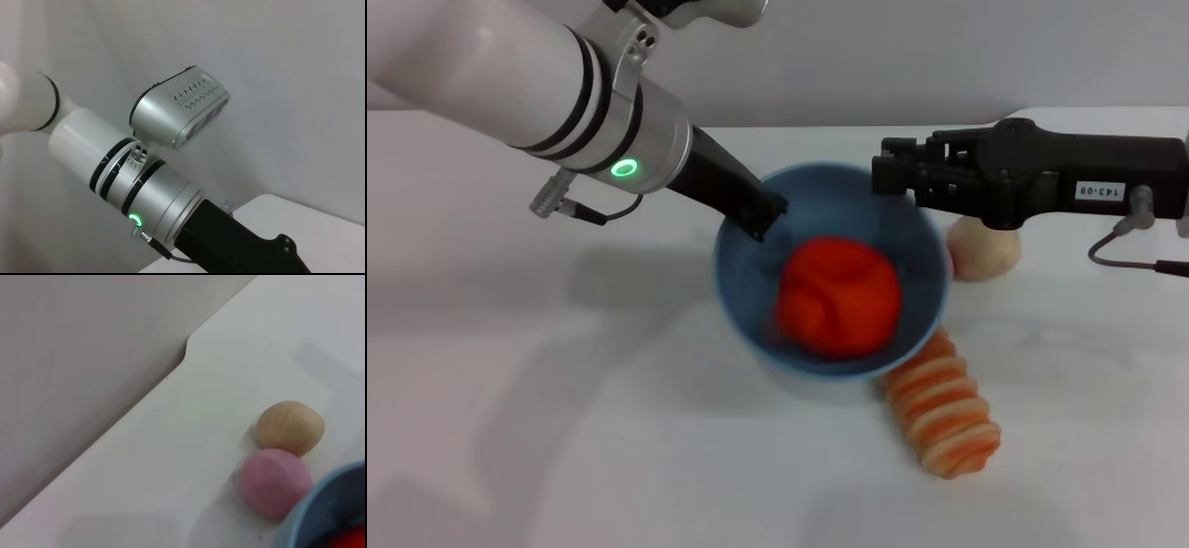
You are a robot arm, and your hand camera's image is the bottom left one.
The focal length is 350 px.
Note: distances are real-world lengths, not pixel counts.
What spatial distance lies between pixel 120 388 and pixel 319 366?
24.7 centimetres

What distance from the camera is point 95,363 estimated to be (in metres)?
0.354

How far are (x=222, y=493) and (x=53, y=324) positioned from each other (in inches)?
8.44

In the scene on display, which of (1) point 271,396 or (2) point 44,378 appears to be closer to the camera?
(2) point 44,378

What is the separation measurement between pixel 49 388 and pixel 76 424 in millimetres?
69

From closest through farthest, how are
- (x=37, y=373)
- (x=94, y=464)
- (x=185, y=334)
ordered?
(x=37, y=373), (x=94, y=464), (x=185, y=334)

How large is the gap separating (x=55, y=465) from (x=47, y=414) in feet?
0.242

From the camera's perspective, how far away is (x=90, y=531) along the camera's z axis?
31.9cm

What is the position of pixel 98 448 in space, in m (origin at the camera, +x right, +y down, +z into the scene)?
(-0.086, 0.039, 0.374)

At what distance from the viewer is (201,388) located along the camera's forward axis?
42.1 centimetres

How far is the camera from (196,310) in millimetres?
463

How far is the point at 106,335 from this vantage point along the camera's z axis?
34.6cm

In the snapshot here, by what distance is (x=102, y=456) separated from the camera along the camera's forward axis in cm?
36.7

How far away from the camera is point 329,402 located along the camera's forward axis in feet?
1.310

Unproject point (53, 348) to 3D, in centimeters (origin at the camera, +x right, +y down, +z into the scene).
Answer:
(-10.7, -5.5, 30.0)

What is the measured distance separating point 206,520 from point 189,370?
0.195 m

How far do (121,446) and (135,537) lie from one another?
0.099m

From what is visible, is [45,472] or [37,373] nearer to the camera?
[37,373]

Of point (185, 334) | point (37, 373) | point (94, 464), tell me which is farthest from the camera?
point (185, 334)

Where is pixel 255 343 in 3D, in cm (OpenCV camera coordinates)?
(10.3, -9.3, 46.6)

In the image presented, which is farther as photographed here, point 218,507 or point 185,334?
point 185,334

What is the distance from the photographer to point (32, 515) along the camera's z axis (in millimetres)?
331

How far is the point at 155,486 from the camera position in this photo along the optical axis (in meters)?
0.344
